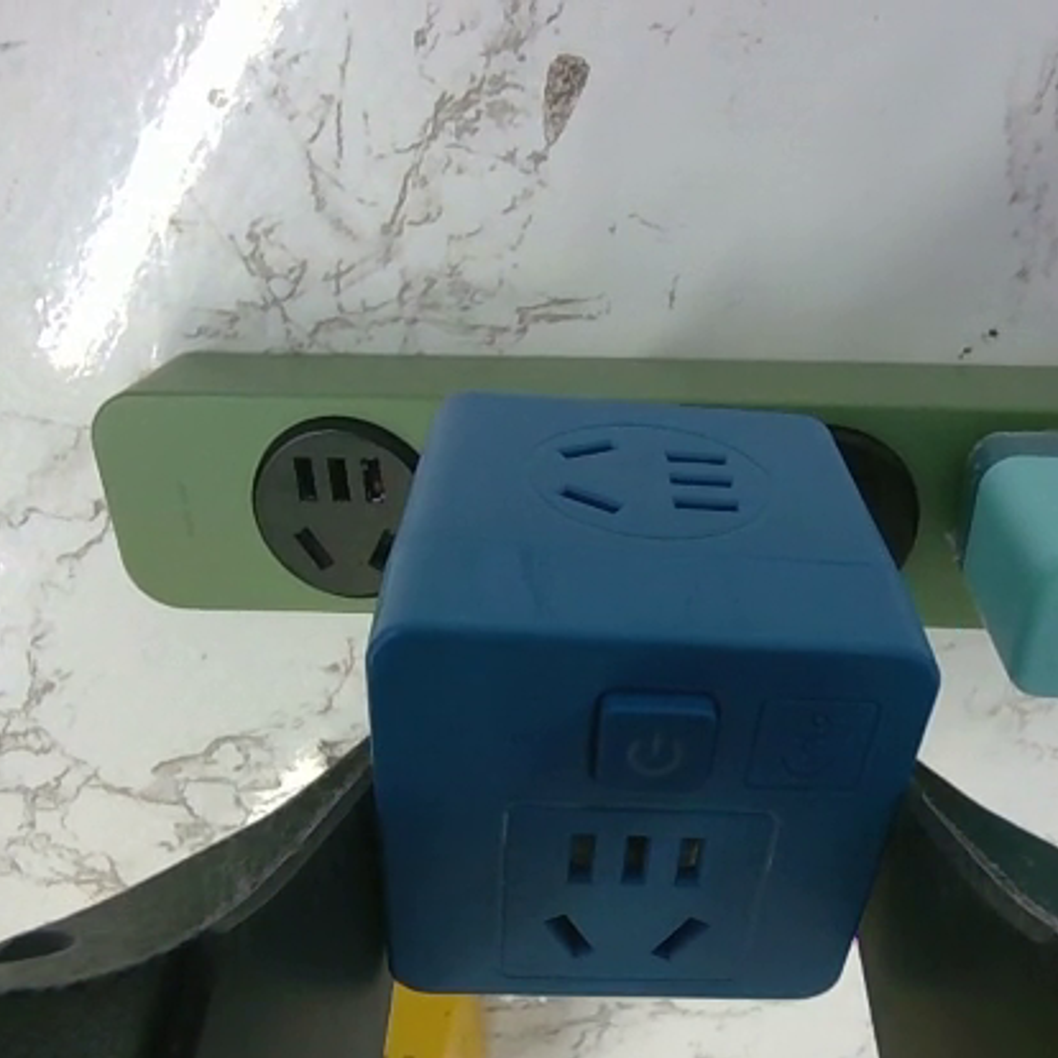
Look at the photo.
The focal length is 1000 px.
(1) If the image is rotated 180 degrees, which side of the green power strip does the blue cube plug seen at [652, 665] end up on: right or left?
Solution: left
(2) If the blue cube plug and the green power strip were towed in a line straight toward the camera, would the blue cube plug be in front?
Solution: yes
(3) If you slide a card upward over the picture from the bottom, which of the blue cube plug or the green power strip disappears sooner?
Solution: the blue cube plug
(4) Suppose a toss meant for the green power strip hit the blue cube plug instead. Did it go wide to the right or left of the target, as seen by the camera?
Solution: right
